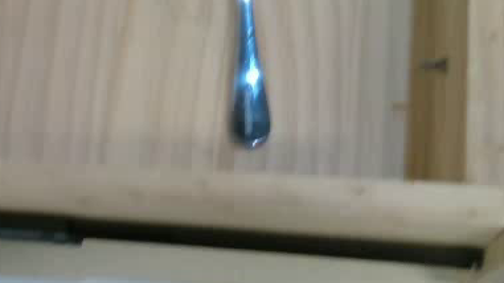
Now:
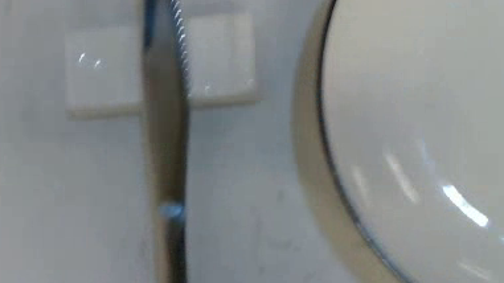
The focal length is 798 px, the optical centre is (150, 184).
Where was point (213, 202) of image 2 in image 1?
out of view
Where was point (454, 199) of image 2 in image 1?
out of view
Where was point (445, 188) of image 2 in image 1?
out of view
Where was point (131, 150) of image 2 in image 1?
out of view
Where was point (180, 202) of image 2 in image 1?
out of view
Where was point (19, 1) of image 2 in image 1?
out of view
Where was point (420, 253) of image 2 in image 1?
out of view
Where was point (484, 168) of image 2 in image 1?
out of view
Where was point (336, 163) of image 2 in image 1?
out of view
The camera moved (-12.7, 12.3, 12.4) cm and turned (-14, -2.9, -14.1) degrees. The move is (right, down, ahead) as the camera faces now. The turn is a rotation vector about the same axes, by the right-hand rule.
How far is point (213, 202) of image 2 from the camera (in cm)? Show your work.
In image 1: out of view, so can't triangulate
Estimated depth ≈ 30.8 cm
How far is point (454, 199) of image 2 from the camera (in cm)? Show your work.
In image 1: out of view, so can't triangulate
Estimated depth ≈ 28.2 cm
